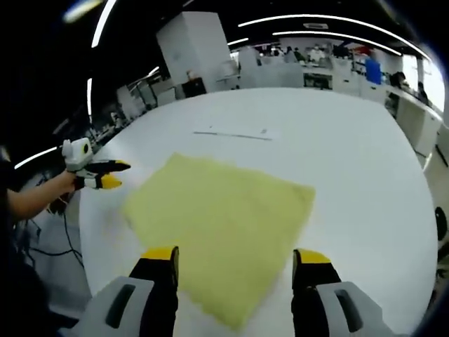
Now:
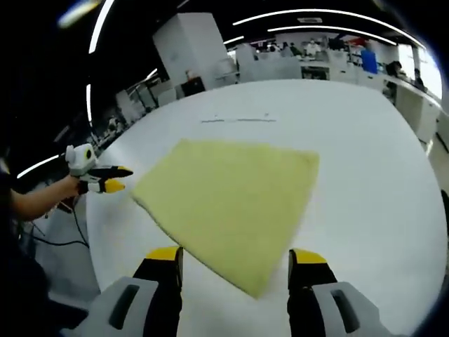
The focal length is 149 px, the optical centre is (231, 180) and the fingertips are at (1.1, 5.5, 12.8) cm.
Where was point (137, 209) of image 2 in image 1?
[128, 227]
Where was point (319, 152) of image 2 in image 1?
[315, 185]
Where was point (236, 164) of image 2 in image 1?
[227, 192]
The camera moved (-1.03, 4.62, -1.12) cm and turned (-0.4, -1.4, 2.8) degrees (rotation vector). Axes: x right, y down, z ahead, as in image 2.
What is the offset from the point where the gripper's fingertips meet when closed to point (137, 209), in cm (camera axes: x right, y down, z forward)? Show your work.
Match in image 1: (128, 227)
Lens distortion: too large to triangulate
Depth by eye ≈ 27.0 cm
Right of the camera ≈ -20.1 cm
Down from the camera ≈ 6.1 cm
From the fingertips = (right, down, depth) - fingertips = (-20.1, 6.1, 27.0) - (1.1, 5.5, 12.8) = (-21.2, 0.6, 14.2) cm
Would the fingertips close on that exact spot? no
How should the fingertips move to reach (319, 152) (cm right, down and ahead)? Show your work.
Match in image 1: (315, 185)
Lens distortion: too large to triangulate
Depth by eye ≈ 22.2 cm
Right of the camera ≈ 15.1 cm
Down from the camera ≈ -4.8 cm
From the fingertips = (right, down, depth) - fingertips = (15.1, -4.8, 22.2) - (1.1, 5.5, 12.8) = (14.0, -10.3, 9.4) cm
Would the fingertips close on that exact spot? no
